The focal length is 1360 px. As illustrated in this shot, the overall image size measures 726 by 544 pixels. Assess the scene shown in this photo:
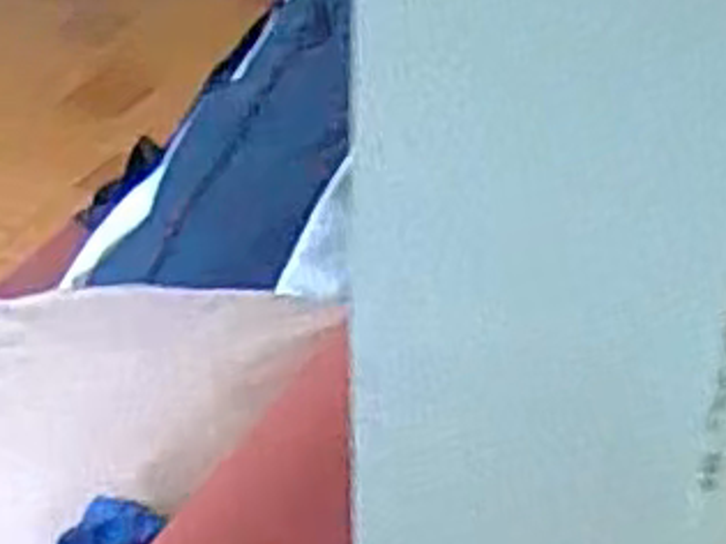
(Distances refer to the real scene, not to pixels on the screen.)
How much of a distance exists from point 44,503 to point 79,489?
3.5 cm

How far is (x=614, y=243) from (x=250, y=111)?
4.208 ft

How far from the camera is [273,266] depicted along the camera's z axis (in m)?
1.345

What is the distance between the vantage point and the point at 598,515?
1.100 feet

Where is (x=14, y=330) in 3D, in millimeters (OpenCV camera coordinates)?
(-336, 57, 1309)

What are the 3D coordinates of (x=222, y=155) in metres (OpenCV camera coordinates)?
(-0.158, -0.131, 1.529)

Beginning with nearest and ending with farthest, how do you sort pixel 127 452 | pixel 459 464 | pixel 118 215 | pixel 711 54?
pixel 711 54, pixel 459 464, pixel 127 452, pixel 118 215

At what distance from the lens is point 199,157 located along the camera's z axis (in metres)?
1.552

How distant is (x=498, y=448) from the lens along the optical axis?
33.4cm

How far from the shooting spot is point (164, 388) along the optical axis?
1.165 metres

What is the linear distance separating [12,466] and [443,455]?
0.902m

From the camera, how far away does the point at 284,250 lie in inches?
53.03

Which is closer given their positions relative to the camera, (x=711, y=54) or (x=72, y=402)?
(x=711, y=54)

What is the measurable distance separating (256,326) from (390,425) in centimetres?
86.3

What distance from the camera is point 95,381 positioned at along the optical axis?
3.947 feet

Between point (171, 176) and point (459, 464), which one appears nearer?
point (459, 464)

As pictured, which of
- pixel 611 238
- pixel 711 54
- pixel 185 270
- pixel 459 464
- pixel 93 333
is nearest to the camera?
pixel 711 54

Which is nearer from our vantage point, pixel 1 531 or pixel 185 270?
pixel 1 531

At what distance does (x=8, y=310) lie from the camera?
4.468 ft

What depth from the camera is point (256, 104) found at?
1.551 metres

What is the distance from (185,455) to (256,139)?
49.6 centimetres

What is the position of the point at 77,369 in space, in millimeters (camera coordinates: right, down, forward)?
(-258, 89, 1223)

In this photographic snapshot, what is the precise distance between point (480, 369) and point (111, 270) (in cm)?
121.0
